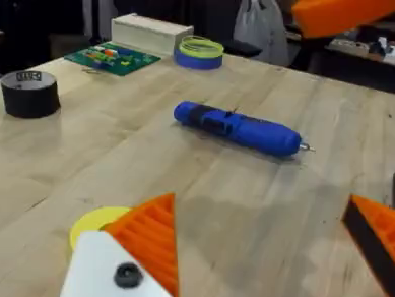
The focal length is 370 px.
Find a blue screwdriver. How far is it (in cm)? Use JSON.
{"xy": [238, 128], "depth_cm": 55.8}
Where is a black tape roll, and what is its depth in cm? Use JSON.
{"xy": [32, 93], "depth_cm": 56.2}
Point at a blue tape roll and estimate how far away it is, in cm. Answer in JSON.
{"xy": [200, 63], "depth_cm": 84.1}
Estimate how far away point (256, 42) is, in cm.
156.3
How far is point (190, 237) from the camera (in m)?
0.402
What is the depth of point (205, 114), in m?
0.583
